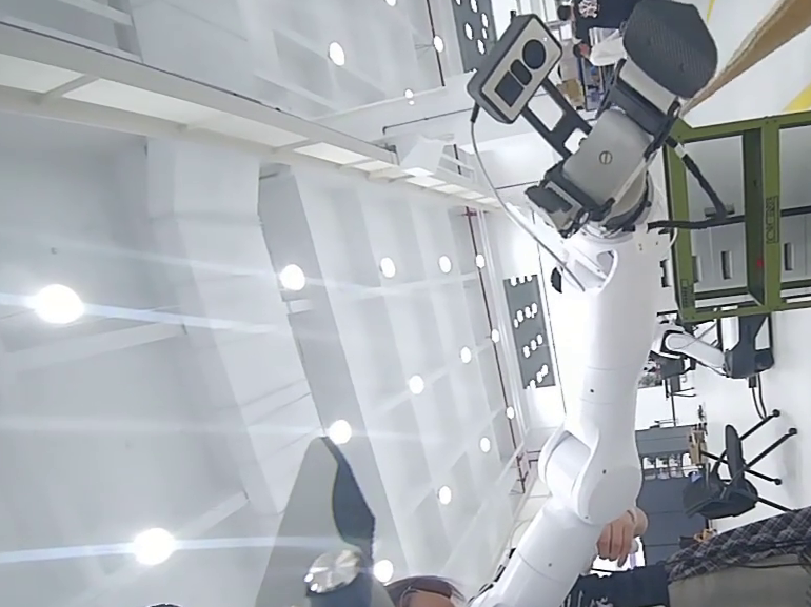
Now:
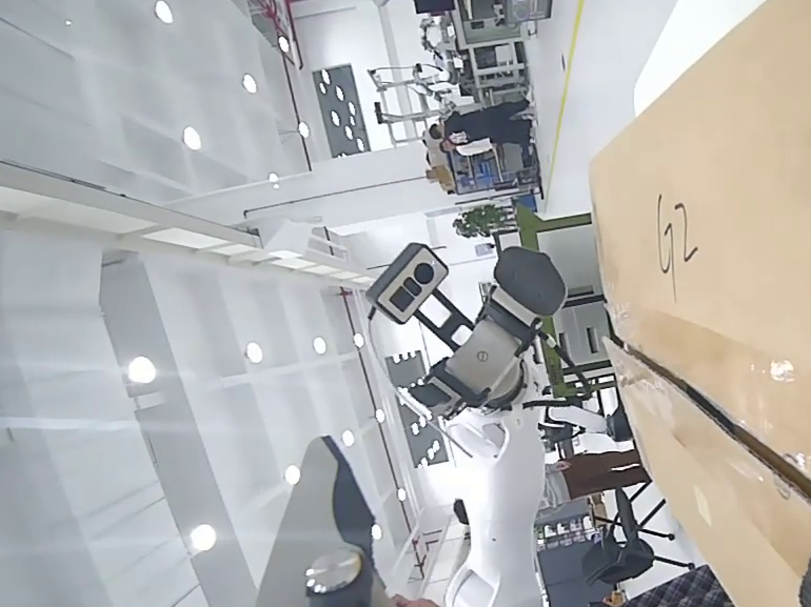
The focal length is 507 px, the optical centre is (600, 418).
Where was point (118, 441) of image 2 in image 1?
[274, 339]
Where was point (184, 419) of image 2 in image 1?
[328, 325]
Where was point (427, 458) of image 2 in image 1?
[535, 380]
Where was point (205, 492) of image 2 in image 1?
[344, 392]
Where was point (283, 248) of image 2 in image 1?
[417, 166]
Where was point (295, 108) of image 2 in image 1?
[431, 21]
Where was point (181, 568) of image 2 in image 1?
[323, 456]
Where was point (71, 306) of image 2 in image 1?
[233, 214]
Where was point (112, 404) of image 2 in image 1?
[268, 307]
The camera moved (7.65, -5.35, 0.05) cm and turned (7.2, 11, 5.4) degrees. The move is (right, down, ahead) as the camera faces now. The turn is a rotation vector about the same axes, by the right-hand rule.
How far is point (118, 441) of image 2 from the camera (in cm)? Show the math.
Match in image 1: (274, 339)
Lens distortion: too large to triangulate
Estimated depth ≈ 381.4 cm
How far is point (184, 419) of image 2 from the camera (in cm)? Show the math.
Match in image 1: (328, 325)
Lens distortion: too large to triangulate
Estimated depth ≈ 426.5 cm
